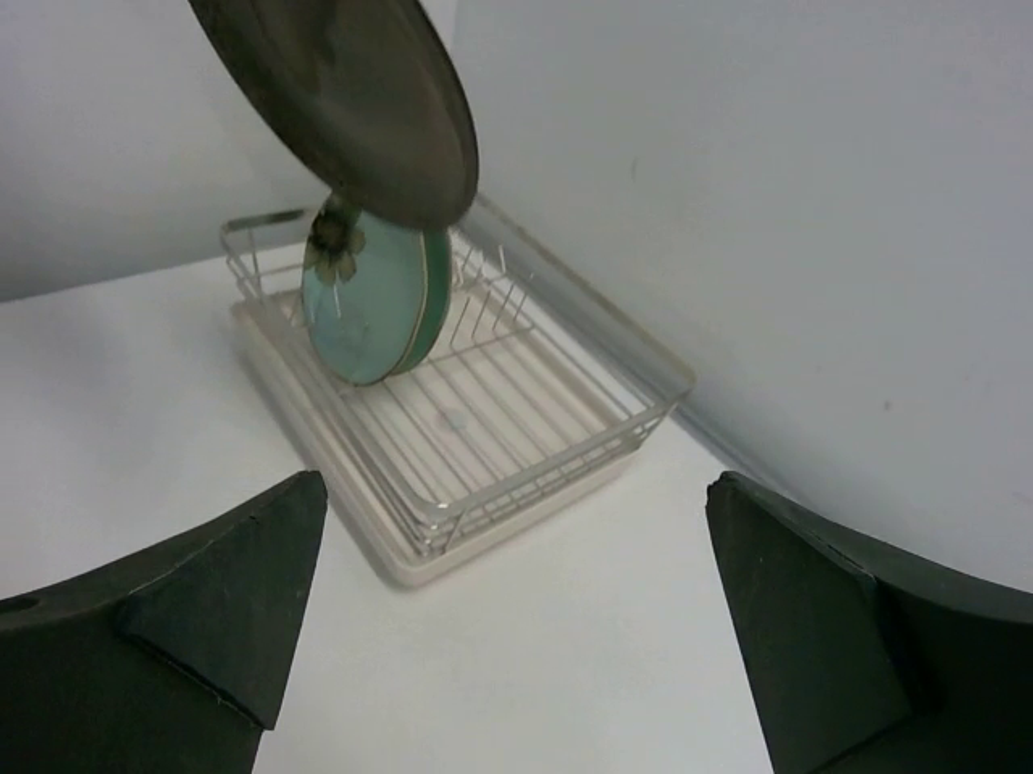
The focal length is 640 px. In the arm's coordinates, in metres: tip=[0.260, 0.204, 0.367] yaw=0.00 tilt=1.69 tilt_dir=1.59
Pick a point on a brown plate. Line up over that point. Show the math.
Brown plate: pixel (352, 81)
Spot straight below the gripper: below the picture
Gap right in the picture ≈ -0.097 m
Gap up in the picture ≈ 0.309 m
Picture right, in the arm's axes = (cos(yaw), sin(yaw)) = (cos(0.00), sin(0.00)) = (1.000, 0.000)
Picture up, in the arm's axes = (-sin(yaw), cos(yaw)) = (0.000, 1.000)
Move = gap right * picture right + gap up * picture up = -0.097 * (1.000, 0.000) + 0.309 * (0.000, 1.000) = (-0.097, 0.309) m
Goal = tip + move = (0.260, 0.204) + (-0.097, 0.309) = (0.163, 0.513) m
Length of the move = sqrt((-0.097)^2 + 0.309^2) = 0.324 m
Lined up before moving (within 0.02 m)? 0.324 >= 0.02, so no
